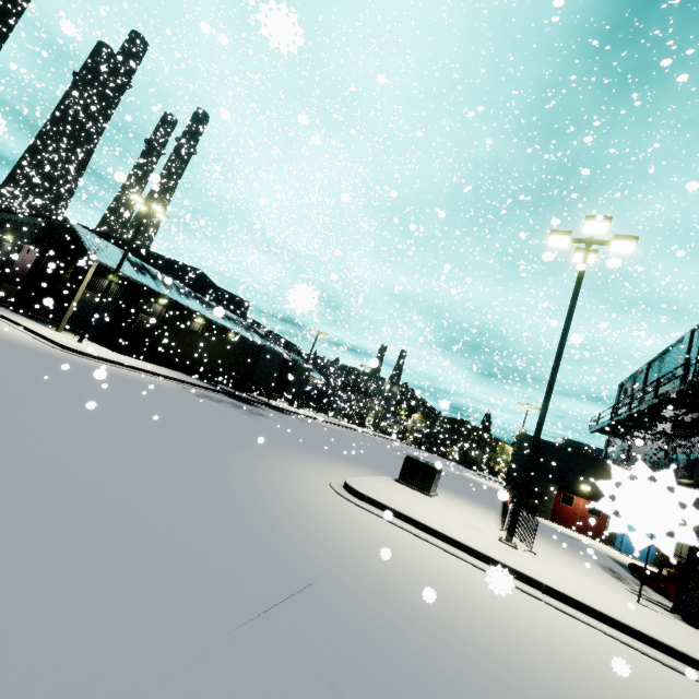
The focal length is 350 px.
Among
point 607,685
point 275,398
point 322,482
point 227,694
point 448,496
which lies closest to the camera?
point 227,694

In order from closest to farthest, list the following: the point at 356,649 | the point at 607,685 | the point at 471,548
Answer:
the point at 356,649
the point at 607,685
the point at 471,548

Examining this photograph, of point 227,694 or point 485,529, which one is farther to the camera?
point 485,529

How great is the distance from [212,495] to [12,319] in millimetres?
22320

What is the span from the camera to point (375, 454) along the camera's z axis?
24.7 metres

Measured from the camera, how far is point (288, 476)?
929 cm

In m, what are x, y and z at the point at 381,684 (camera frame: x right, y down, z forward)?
(0.29, 2.97, 3.11)

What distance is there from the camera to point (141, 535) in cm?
399

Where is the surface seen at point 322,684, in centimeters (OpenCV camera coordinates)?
(-22, 274, 286)

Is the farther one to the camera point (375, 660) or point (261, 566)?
point (261, 566)

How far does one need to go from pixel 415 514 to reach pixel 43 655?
805 centimetres

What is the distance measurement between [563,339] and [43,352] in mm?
19668

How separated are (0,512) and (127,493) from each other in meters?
1.54

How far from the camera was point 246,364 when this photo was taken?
86.7 feet

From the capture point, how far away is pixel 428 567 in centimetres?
649

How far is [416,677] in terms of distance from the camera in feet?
11.1

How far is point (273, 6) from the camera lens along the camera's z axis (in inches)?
49.9

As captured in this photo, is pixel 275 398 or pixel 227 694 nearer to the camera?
pixel 227 694

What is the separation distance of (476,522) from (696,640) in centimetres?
521

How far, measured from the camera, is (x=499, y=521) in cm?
1368

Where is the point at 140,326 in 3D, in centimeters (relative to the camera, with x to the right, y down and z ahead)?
(-1964, -220, 3281)

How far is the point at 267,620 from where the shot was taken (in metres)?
3.39

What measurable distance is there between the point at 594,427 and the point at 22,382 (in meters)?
34.6
